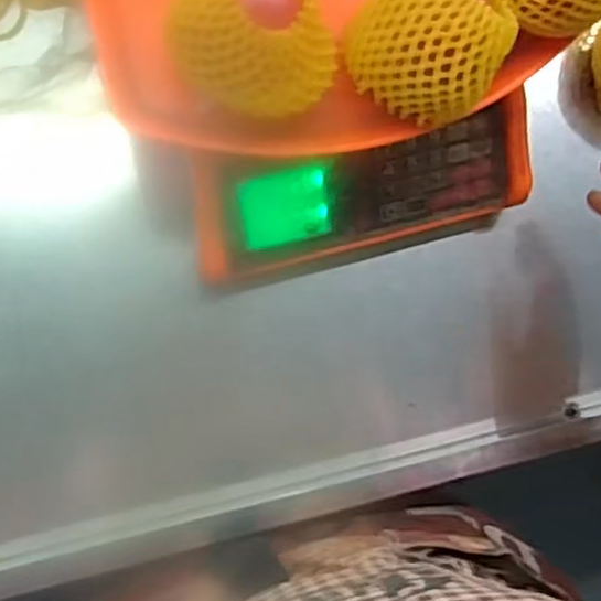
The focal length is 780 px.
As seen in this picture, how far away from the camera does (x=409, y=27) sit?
37.7cm

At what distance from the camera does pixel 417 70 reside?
1.270 ft

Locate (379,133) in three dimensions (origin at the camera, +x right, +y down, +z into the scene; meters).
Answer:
(0.044, -0.094, 0.427)

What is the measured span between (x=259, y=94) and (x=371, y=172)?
148 millimetres

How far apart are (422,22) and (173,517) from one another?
357 millimetres

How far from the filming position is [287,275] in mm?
554

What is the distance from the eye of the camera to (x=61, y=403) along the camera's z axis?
52.6cm

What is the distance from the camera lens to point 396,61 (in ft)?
1.273

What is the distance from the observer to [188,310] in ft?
1.777

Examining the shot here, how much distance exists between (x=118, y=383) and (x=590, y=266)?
379mm

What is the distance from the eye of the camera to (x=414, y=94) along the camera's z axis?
0.396 m

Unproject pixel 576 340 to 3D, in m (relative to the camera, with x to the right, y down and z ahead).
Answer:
(0.232, 0.030, 0.671)

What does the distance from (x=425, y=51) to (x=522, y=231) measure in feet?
1.038

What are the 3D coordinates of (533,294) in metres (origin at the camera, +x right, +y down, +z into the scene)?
(0.200, -0.008, 0.680)

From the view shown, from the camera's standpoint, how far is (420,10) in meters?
0.374

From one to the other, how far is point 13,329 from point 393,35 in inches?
12.43

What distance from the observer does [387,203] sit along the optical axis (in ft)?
1.728

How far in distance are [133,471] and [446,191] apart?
28.9 cm
